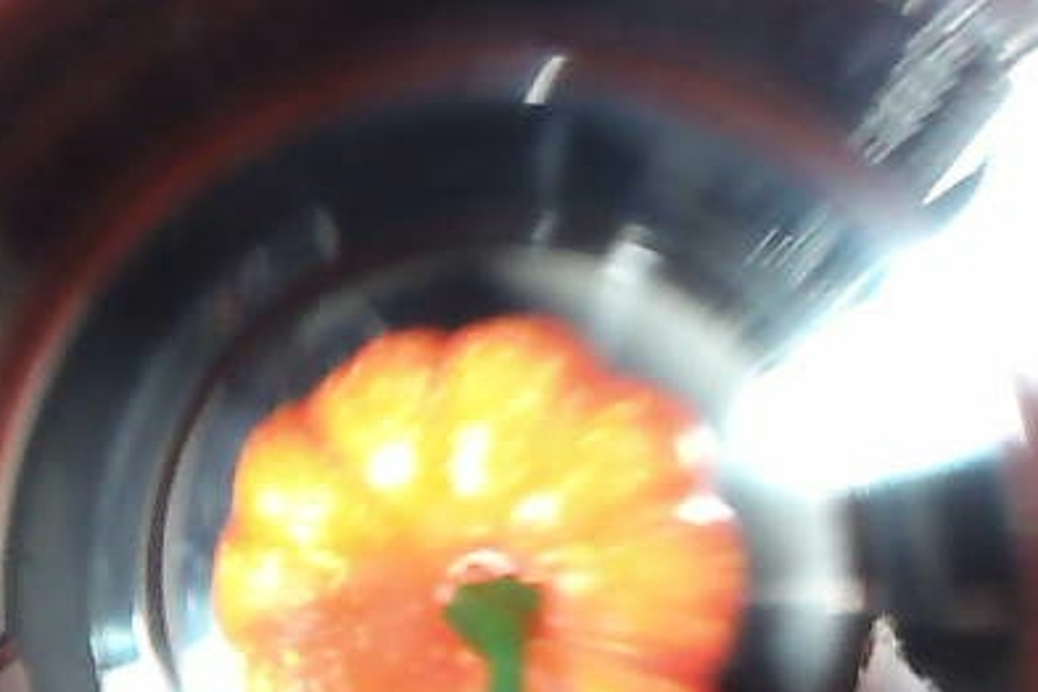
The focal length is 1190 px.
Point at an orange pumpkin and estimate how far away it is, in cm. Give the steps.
Location: (482, 574)
Edge pixels: (214, 593), (742, 568)
Apparent size = sqrt((742 - 214)^2 + (593 - 568)^2) = 529 px
Physical size: about 7.5 cm
Distance = focal length * physical size / apparent size = 1190 * 7.5 / 529 = 16.9 cm
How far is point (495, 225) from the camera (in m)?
0.233
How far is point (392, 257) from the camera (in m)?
0.236
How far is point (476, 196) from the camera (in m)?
0.230
